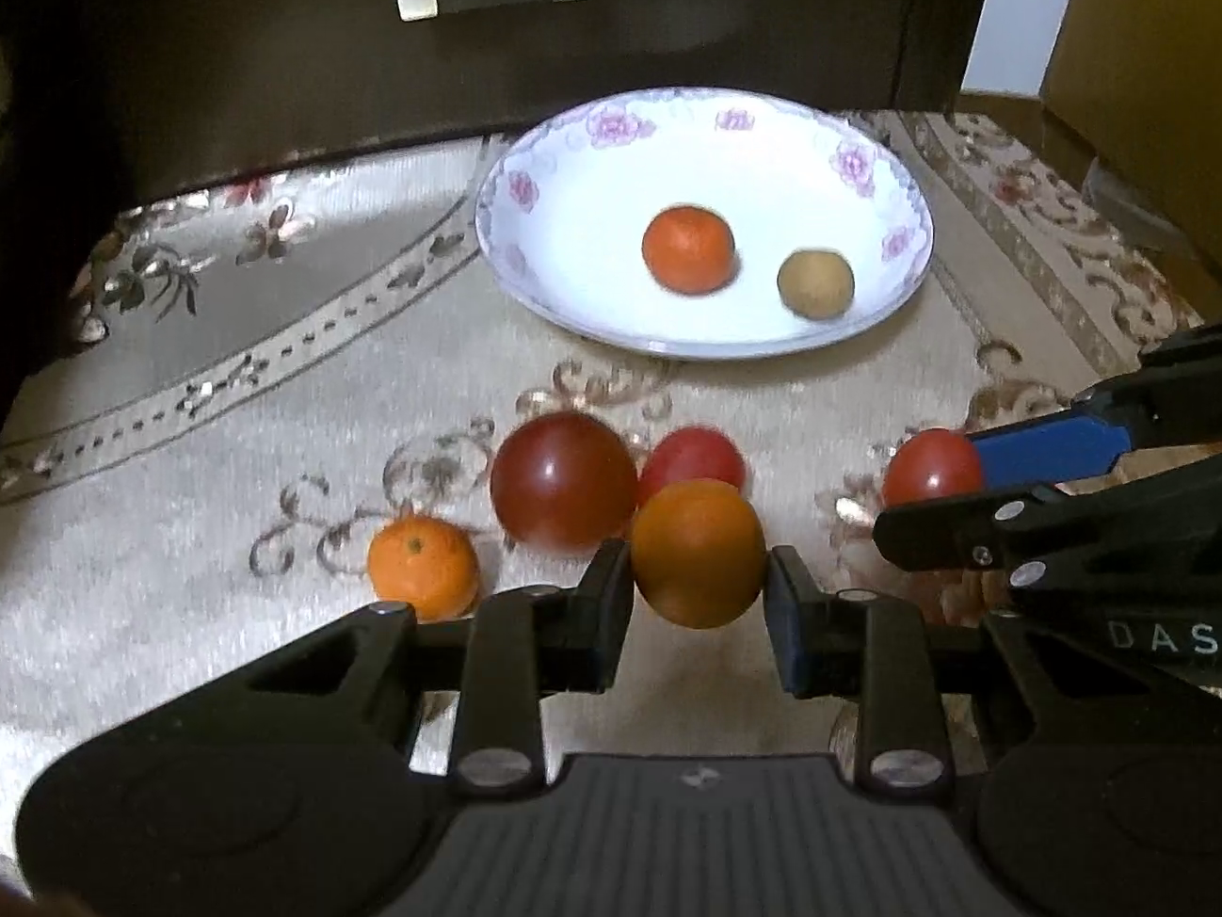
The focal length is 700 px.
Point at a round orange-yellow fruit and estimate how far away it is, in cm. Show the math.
Pixel: (695, 539)
Opposite edges: (692, 480), (704, 628)
Size in pixels = √((704 − 692)² + (628 − 480)²) = 148 px
True size ≈ 3.1 cm
Depth = focal length × true size ÷ size in pixels = 700 × 3.1 ÷ 148 = 14.7 cm
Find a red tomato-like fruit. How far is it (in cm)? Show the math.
Pixel: (690, 450)
Opposite edges: (643, 469), (740, 455)
Size in pixels = √((740 − 643)² + (469 − 455)²) = 98 px
True size ≈ 2.8 cm
Depth = focal length × true size ÷ size in pixels = 700 × 2.8 ÷ 98 = 20.0 cm
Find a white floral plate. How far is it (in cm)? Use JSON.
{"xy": [570, 200], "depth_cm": 29.7}
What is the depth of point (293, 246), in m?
0.286
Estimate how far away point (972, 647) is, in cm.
9.1
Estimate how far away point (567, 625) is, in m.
0.104
